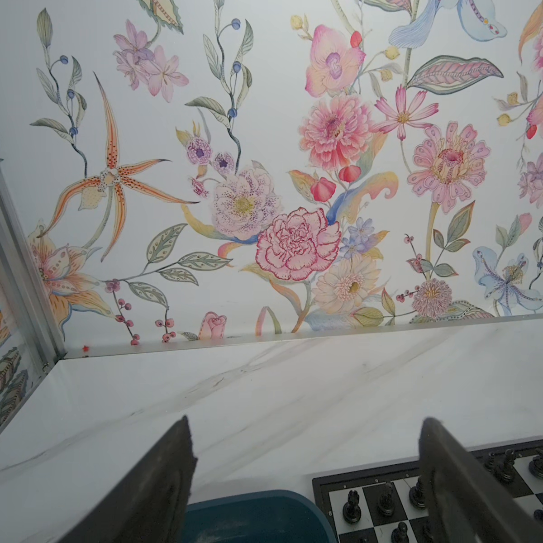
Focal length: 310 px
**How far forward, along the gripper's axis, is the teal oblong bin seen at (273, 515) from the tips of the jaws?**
~3.6 in

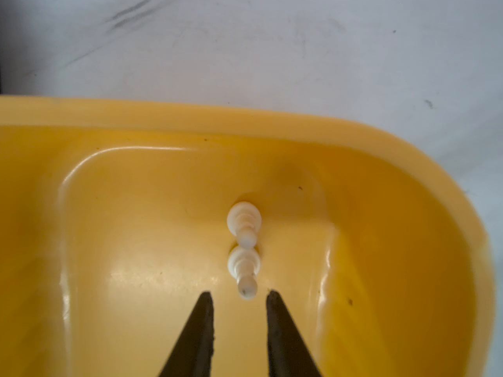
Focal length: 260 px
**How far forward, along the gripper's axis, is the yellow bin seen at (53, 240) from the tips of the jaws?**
~1.2 in

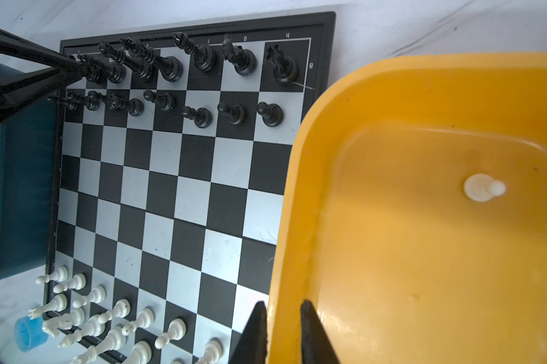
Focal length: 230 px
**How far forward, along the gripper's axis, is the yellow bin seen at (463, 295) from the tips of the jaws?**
~1.4 in

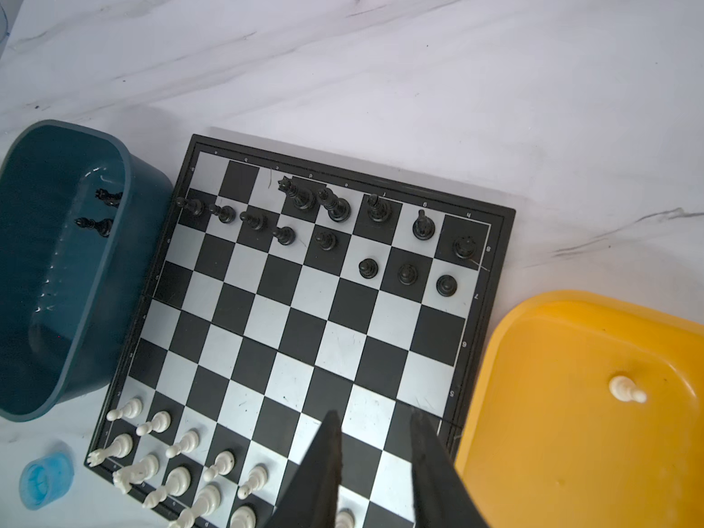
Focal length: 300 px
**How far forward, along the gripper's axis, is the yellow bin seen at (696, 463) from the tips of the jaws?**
~2.2 in

